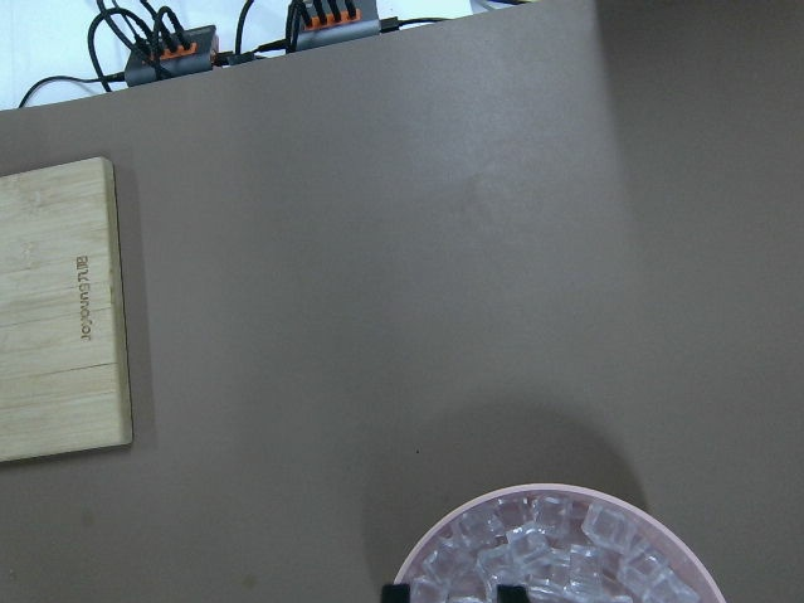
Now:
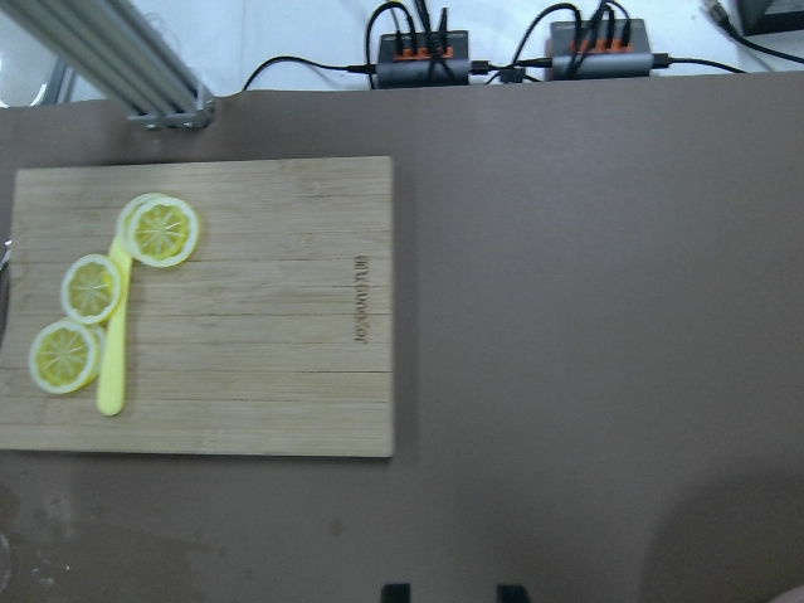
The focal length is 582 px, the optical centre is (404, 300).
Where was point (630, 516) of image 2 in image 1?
[353, 469]
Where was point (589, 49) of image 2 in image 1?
[322, 24]
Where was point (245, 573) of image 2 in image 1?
[9, 575]
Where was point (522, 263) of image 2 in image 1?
[238, 241]
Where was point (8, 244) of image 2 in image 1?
out of view
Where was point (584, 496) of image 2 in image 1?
[309, 456]
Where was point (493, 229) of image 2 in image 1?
[209, 212]
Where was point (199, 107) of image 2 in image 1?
out of view
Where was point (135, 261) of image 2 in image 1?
out of view
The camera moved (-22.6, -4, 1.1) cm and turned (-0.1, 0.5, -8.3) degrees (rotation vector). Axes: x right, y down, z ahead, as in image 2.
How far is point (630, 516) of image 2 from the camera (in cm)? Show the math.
Same point in image 1: (353, 469)
Lens distortion: small
Without the rotation = (353, 469) rotated by (0.1, -0.5, 8.3) degrees = (324, 459)
Shift in x = 324 - 630 = -306 px
Pixels from centre = 324 - 404 = -80 px
Depth = (focal length * move right - pixels from centre * move ahead) / shift = (582 * (-22.6) - (-80) * 1.1) / (-306) = (-13153.2 - (-88)) / (-306) = -13065.2 / (-306) = 42.7 cm
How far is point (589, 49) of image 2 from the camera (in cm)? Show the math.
Same point in image 1: (322, 24)
Lens distortion: small
Without the rotation = (322, 24) rotated by (0.1, -0.5, 8.3) degrees = (358, 13)
Shift in x = 358 - 589 = -231 px
Pixels from centre = 358 - 404 = -46 px
Depth = (focal length * move right - pixels from centre * move ahead) / shift = (582 * (-22.6) - (-46) * 1.1) / (-231) = (-13153.2 - (-50.6)) / (-231) = -13102.6 / (-231) = 56.7 cm
